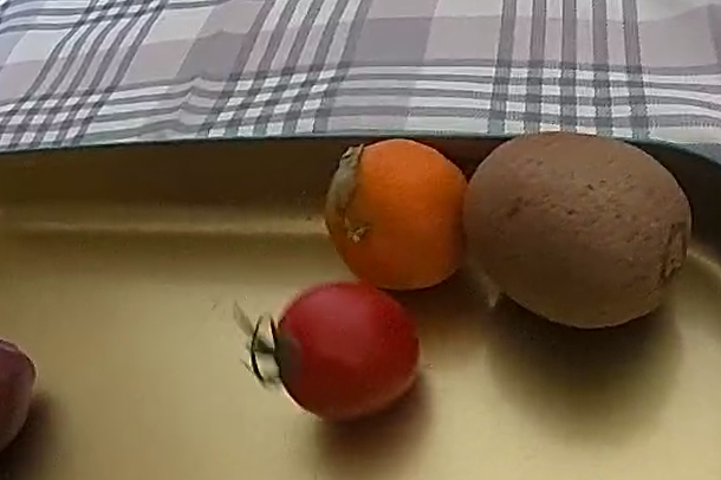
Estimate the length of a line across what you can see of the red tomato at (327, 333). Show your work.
Real size ≈ 3.5 cm
Edge pixels: (309, 287), (362, 418)
Size in pixels = sqrt((362 - 309)^2 + (418 - 287)^2) = 141 px
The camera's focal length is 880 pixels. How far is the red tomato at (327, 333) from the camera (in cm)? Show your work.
Distance from the camera = focal length * real size / size in pixels = 880 * 3.5 / 141 = 21.8 cm
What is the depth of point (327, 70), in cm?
30.1
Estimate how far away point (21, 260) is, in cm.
28.8
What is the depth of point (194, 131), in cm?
28.8
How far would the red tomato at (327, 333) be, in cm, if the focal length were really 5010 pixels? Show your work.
Distance from the camera = focal length * real size / size in pixels = 5010 * 3.5 / 141 = 124.4 cm
